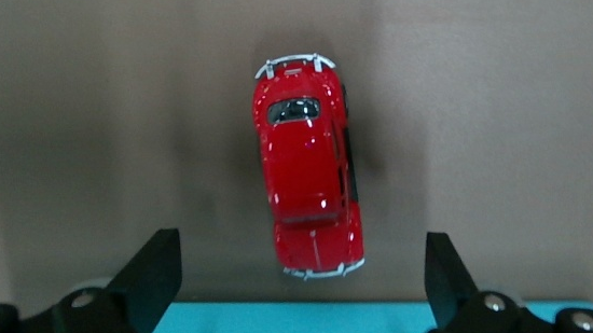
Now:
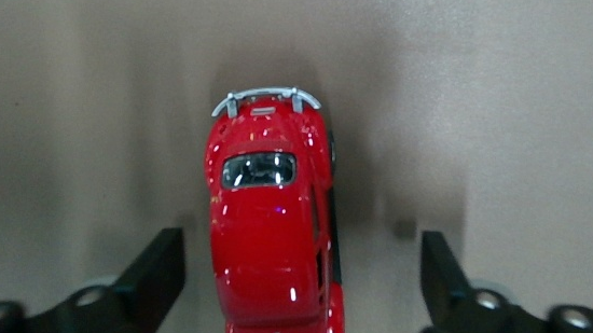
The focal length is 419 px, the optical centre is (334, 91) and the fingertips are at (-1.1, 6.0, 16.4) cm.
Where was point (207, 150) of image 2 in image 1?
[253, 104]
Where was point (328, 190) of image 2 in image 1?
[344, 128]
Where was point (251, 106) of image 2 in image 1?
[284, 69]
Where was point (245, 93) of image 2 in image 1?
[278, 59]
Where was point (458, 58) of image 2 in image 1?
[437, 25]
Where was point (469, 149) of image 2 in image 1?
[446, 95]
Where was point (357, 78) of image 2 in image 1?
[361, 44]
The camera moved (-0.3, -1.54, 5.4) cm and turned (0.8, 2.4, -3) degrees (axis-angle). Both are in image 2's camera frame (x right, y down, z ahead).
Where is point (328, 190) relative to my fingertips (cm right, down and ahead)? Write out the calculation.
Same point in image 1: (344, 128)
Lens distortion: small
With the camera's turn undone = (344, 128) rotated by (-0.8, -2.4, 3) degrees = (324, 134)
Shift in y = 134 - 190 = -56 px
Pixels from centre = 134 - 91 = 43 px
Depth = (focal length * move down - pixels from centre * move ahead) / shift = (419 * (-1.54) - 43 * 5.4) / (-56) = (-645.26 - 232.2) / (-56) = -877.46 / (-56) = 15.7 cm
Right of the camera = (x - centre x) * depth / focal length = (328 - 334) * 15.7 / 419 = -0.2 cm
Down from the camera = (y - centre y) * depth / focal length = (190 - 91) * 15.7 / 419 = 3.7 cm
Offset = (right, down, depth) - fingertips = (-0.2, 3.7, 15.7) - (-1.1, 6.0, 16.4) = (0.9, -2.3, -0.7) cm
Would the fingertips close on that exact spot? no
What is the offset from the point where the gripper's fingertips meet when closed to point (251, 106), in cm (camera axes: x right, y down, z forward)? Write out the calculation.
Same point in image 1: (284, 69)
Lens distortion: small
With the camera's turn undone = (284, 69) rotated by (-0.8, -2.4, 3) degrees = (267, 72)
Shift in y = 72 - 106 = -34 px
Pixels from centre = 72 - 91 = -19 px
Depth = (focal length * move down - pixels from centre * move ahead) / shift = (419 * (-1.54) - (-19) * 5.4) / (-34) = (-645.26 - (-102.6)) / (-34) = -542.66 / (-34) = 16.0 cm
Right of the camera = (x - centre x) * depth / focal length = (251 - 334) * 16.0 / 419 = -3.2 cm
Down from the camera = (y - centre y) * depth / focal length = (106 - 91) * 16.0 / 419 = 0.6 cm
Offset = (right, down, depth) - fingertips = (-3.2, 0.6, 16.0) - (-1.1, 6.0, 16.4) = (-2.1, -5.4, -0.4) cm
Would the fingertips close on that exact spot? no
